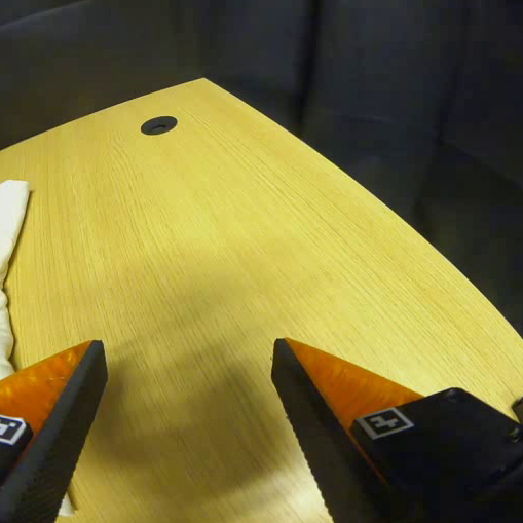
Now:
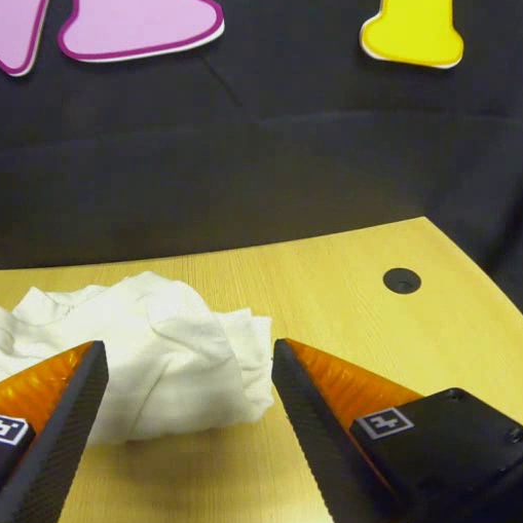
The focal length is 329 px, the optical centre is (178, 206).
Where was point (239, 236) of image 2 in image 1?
[18, 128]
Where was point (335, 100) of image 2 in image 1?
[44, 0]
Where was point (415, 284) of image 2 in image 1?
[170, 125]
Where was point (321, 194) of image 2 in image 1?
[68, 75]
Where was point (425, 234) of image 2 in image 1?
[197, 89]
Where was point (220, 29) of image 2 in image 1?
out of view
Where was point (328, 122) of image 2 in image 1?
[44, 17]
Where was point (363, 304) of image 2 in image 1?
[113, 150]
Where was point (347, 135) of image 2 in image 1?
[67, 22]
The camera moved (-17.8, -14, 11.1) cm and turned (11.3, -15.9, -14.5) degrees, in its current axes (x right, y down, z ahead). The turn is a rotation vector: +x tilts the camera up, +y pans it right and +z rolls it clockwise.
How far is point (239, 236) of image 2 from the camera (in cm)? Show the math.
Match in image 1: (18, 128)
Lens distortion: too large to triangulate
Depth by eye: about 46.6 cm
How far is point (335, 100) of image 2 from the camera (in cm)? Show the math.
Match in image 1: (44, 0)
Lens distortion: too large to triangulate
Depth by eye: about 32.5 cm
